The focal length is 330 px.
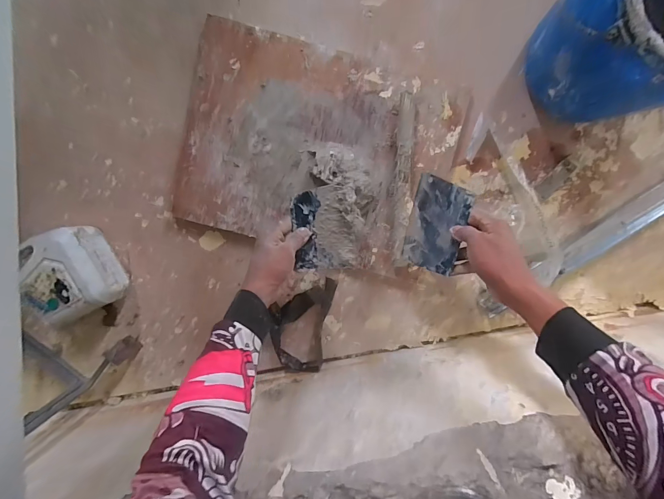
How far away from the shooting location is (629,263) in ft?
2.00

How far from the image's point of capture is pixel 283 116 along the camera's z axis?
1.983 feet

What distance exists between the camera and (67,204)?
0.66m

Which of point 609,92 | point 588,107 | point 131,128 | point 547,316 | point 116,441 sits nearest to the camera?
point 547,316

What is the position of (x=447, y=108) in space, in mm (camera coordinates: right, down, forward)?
(201, -247, 582)

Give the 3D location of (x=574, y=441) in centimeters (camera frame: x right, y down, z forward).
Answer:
(28.6, 22.7, 39.3)

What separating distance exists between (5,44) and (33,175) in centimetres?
38.4

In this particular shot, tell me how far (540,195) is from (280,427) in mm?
590

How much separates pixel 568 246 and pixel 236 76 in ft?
2.25

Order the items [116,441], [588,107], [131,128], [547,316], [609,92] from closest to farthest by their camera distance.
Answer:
1. [547,316]
2. [609,92]
3. [588,107]
4. [116,441]
5. [131,128]

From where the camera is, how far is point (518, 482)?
0.39 metres

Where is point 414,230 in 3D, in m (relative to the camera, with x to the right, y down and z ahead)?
(0.132, -0.031, 0.534)

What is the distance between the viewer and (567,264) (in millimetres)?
612

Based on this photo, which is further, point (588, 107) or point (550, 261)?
point (550, 261)

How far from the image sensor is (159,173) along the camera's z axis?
64.7 cm

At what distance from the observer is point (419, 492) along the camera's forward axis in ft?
1.29

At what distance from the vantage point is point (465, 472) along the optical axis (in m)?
0.40

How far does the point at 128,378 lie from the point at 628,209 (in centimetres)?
100.6

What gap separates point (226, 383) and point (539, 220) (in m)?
0.55

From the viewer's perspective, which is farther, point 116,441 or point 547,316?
point 116,441

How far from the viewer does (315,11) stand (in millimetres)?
603

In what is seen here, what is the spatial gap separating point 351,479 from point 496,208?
1.624 ft
